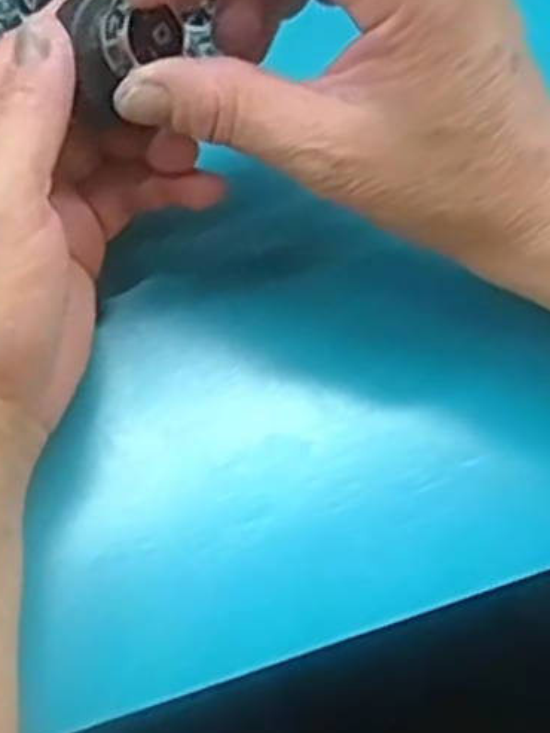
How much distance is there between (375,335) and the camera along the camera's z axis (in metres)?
0.360

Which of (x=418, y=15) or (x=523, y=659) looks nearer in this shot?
(x=418, y=15)

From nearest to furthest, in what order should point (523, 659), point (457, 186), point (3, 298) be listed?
point (3, 298) < point (457, 186) < point (523, 659)

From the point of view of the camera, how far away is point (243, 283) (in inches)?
14.19

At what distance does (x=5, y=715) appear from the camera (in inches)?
11.00

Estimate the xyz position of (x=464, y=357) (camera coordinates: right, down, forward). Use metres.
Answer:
(0.060, -0.003, 0.358)

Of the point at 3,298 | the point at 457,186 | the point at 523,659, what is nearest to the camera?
the point at 3,298

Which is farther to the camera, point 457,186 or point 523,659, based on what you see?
point 523,659

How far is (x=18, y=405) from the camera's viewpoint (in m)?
0.272

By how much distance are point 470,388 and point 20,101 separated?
17.3 cm

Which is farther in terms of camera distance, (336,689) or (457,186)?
(336,689)

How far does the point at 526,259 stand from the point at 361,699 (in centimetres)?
33.0

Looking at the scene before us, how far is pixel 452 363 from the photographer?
1.176 feet

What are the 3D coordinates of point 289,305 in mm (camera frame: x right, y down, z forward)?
(4, -20, 361)

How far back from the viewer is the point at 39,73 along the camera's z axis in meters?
0.275

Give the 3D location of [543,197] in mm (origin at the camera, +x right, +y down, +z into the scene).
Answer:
(68, -44, 292)

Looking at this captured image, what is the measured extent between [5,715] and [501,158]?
19.6 cm

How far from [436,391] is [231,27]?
13.4 centimetres

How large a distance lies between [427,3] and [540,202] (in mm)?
63

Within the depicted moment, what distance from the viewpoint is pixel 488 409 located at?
358 mm

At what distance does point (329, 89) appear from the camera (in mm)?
282

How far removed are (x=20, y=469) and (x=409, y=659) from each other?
0.336 metres

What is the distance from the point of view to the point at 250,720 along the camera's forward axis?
55.4 centimetres
